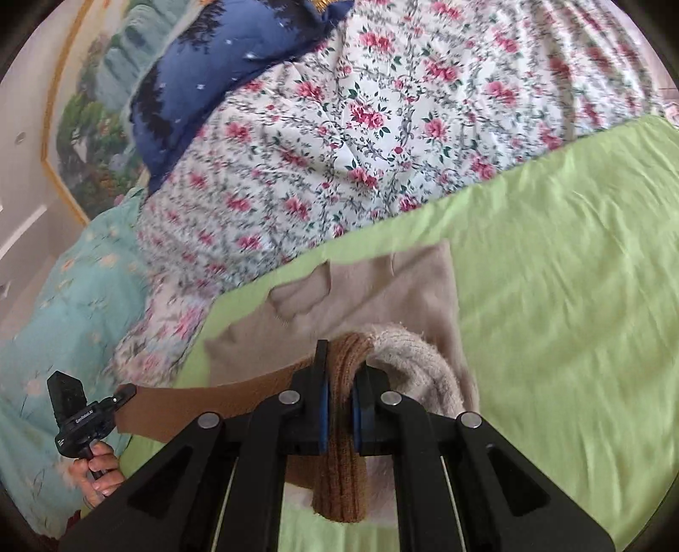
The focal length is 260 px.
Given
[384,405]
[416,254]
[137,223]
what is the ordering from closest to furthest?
[384,405], [416,254], [137,223]

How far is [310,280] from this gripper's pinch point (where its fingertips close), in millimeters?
331

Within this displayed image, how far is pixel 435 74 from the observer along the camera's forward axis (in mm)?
290

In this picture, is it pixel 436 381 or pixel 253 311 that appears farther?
pixel 253 311

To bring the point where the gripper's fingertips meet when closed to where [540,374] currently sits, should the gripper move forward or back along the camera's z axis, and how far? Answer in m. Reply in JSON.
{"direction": "forward", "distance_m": 0.034}

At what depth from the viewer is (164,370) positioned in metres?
0.58

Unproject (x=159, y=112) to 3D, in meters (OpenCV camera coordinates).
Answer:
(-0.396, -0.374, 0.390)

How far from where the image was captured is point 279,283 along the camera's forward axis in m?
0.53

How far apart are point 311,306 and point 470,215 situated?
0.935 feet

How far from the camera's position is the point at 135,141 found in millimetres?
445

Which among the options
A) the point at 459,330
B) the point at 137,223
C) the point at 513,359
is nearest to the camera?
the point at 513,359

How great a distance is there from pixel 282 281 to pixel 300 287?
0.08 meters

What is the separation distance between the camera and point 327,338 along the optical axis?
0.36 metres

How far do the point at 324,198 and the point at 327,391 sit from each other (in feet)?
1.33

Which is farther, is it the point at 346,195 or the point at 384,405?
the point at 346,195

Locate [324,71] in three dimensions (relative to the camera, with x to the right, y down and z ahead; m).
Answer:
(-0.020, -0.338, 0.324)

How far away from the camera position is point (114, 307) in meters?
0.58

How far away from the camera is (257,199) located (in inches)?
18.26

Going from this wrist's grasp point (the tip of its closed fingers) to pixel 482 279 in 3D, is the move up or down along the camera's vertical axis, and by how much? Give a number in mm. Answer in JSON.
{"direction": "up", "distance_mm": 37}

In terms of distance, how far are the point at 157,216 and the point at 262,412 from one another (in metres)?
0.71

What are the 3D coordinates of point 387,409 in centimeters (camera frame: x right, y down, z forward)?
(1.6, 4.0, 7.3)

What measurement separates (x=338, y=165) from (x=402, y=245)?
0.535ft

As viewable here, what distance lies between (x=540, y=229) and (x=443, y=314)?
165 millimetres

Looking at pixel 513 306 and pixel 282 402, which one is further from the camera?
pixel 513 306

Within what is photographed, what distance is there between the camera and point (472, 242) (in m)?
0.31

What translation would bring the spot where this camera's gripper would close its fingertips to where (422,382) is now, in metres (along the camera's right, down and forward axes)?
(0.045, 0.018, -0.003)

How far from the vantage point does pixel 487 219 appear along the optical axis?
309 mm
